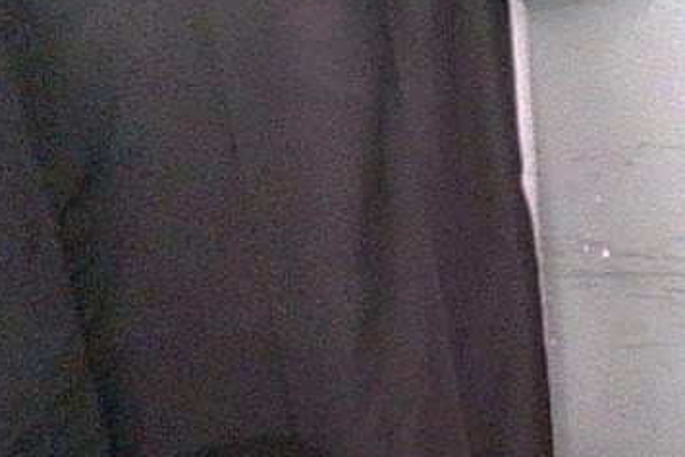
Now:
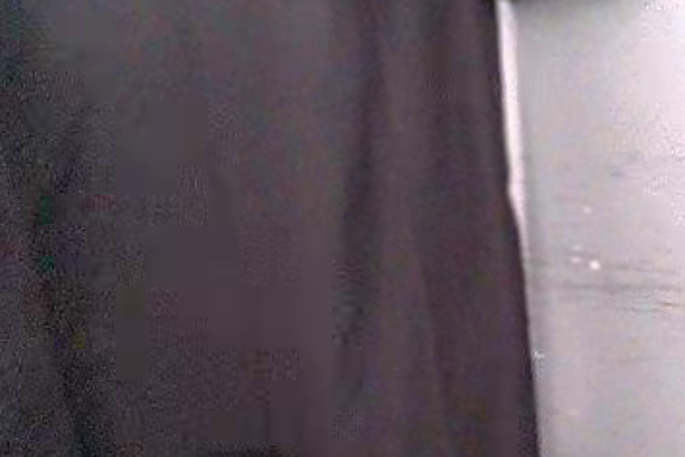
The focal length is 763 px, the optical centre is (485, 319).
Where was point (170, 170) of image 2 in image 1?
[191, 164]
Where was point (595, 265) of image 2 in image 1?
[606, 253]
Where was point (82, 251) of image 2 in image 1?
[107, 243]
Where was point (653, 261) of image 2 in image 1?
[662, 248]
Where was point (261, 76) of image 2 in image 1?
[278, 70]
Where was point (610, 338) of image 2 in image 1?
[621, 324]
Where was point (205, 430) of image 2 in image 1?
[227, 417]
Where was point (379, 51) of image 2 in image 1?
[392, 45]
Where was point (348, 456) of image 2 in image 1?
[365, 441]
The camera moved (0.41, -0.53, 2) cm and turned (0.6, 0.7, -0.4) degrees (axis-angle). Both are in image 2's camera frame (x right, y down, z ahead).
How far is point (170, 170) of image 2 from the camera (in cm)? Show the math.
Same point in image 1: (191, 164)
Lens distortion: small
Without the rotation = (191, 164) rotated by (-0.6, -0.7, 0.4) degrees = (182, 169)
Parallax in x = 182 - 170 = 12 px
Pixels from centre = 182 - 485 = -303 px
Depth = (focal length * move right - pixels from centre * move ahead) / parallax = (763 * 0.41 - (-303) * 2) / 12 = (312.83 - (-606)) / 12 = 918.83 / 12 = 76.6 cm
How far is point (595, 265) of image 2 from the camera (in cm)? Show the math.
Same point in image 1: (606, 253)
Lens distortion: small
Without the rotation = (606, 253) rotated by (-0.6, -0.7, 0.4) degrees = (597, 262)
Parallax in y = 262 - 265 = -3 px, too small to triangulate
Estimated depth: about 83.5 cm
